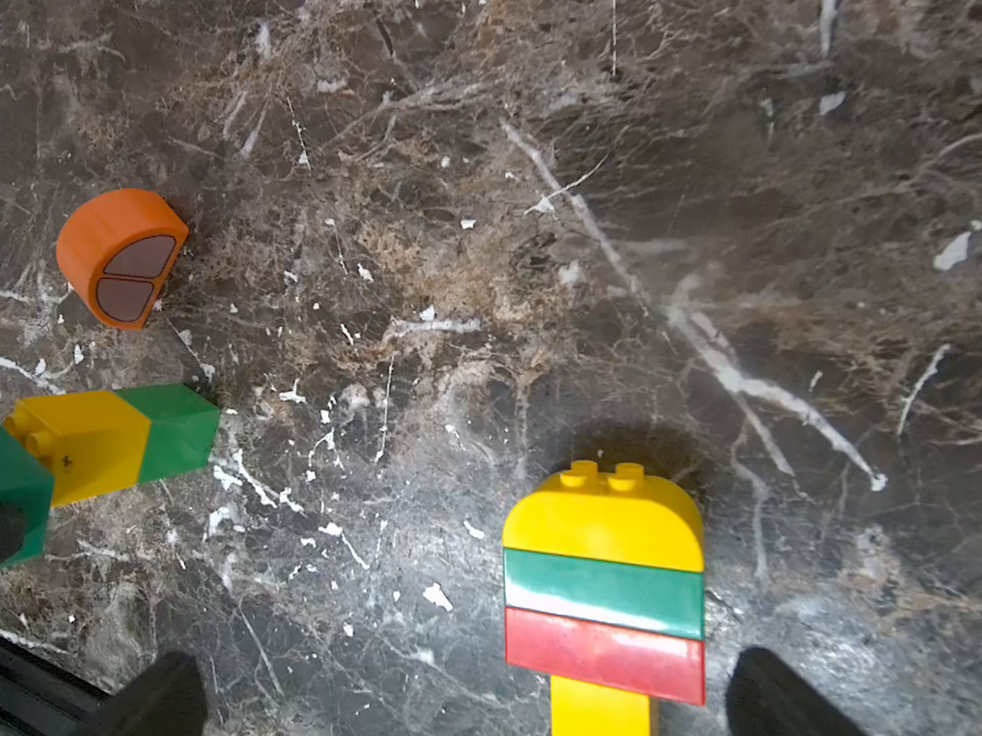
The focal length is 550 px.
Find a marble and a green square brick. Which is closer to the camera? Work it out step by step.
Marble: at (755, 186), depth ≈ 18.1 cm
Green square brick: at (181, 411), depth ≈ 26.8 cm
Compare the depths: 18.1 < 26.8
Answer: marble
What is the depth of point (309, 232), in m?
0.26
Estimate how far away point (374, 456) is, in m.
0.25
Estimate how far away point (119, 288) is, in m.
0.28
